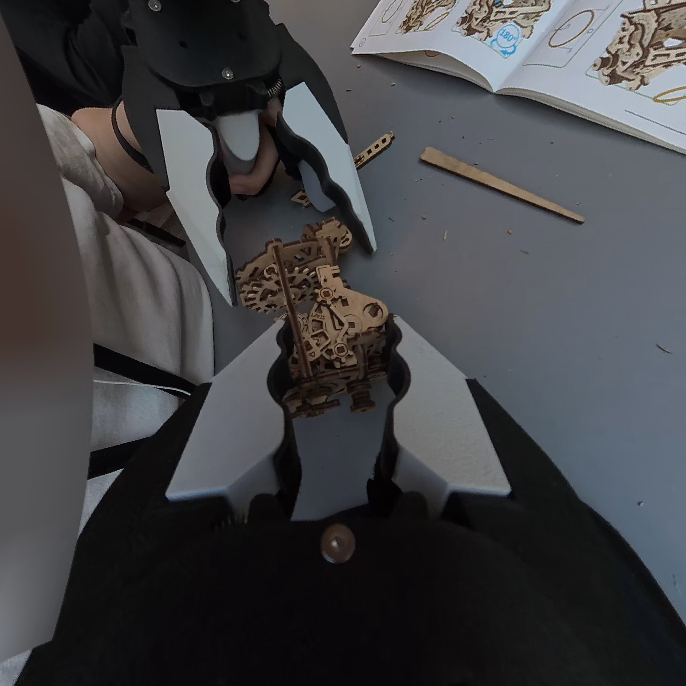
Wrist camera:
> Camera distance of the spot at (641,68) (centimeters)?
approx. 13.1 centimeters
> What depth would a depth sensor at the camera report for the grey table at (520,334) (centimeters)?
approx. 14.4 centimeters
> Verify: the open instruction booklet at (520,48) has smaller depth from the camera than the slotted strip at (374,148). (yes/no)
yes
> What's the depth of the spot at (303,383) in this frame (centimeters)?
approx. 13.3 centimeters
> Which is farther out, the wooden model at (334,334) or the spot at (413,483)?
the wooden model at (334,334)
